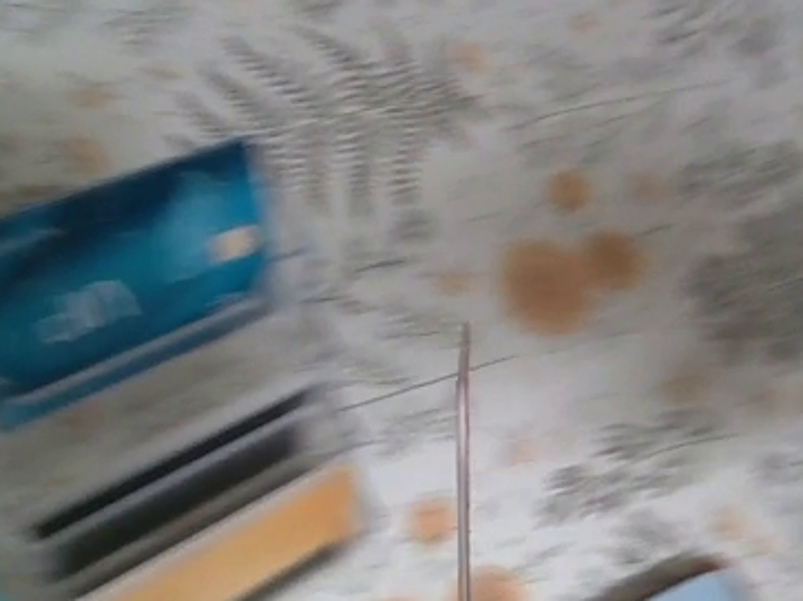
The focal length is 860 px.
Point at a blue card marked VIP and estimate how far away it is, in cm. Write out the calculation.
Pixel: (82, 290)
Endpoints: (79, 193), (144, 369)
Size in pixels = sqrt((144 - 79)^2 + (369 - 193)^2) = 188 px
Real size: about 5.1 cm
Depth = focal length * real size / size in pixels = 860 * 5.1 / 188 = 23.3 cm
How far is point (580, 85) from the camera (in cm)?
43.4
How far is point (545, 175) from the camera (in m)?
0.404
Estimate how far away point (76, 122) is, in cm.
33.0
